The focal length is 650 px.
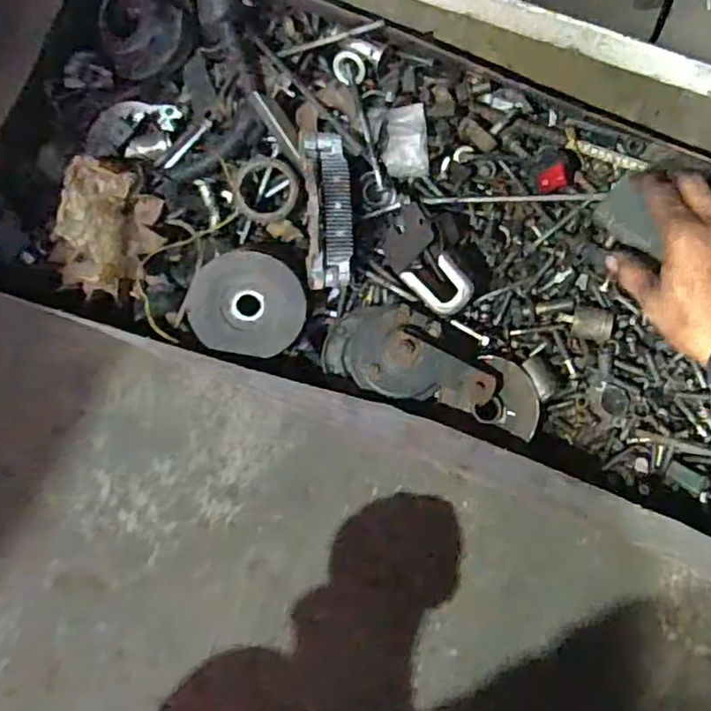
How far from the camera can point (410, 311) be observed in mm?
474

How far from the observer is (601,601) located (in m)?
0.480

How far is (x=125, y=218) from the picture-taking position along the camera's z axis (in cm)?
54.2

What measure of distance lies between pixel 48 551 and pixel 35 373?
14.1 centimetres

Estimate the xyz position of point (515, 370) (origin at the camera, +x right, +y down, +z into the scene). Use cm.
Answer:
(12.1, 1.0, 46.8)

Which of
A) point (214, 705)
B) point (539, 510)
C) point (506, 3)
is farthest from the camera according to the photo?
point (214, 705)

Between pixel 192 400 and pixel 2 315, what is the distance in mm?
174

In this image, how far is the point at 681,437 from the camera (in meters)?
0.444

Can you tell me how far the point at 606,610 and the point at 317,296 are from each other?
323 mm

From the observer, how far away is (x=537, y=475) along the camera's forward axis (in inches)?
17.89

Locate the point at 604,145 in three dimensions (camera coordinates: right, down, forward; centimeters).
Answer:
(20.0, -16.8, 47.2)

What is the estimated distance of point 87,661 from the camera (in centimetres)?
59.5

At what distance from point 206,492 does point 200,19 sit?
376mm

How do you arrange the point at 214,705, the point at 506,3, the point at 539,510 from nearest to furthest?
the point at 506,3 < the point at 539,510 < the point at 214,705

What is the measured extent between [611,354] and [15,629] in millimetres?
507

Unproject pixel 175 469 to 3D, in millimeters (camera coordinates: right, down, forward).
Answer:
(-131, 85, 585)

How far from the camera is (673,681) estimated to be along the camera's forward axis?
18.35 inches

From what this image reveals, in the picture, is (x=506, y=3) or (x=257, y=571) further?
(x=257, y=571)

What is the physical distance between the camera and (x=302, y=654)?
547 millimetres

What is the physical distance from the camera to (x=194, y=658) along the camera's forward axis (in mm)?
570

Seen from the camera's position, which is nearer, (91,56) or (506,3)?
(506,3)

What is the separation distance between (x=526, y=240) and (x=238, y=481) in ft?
0.973
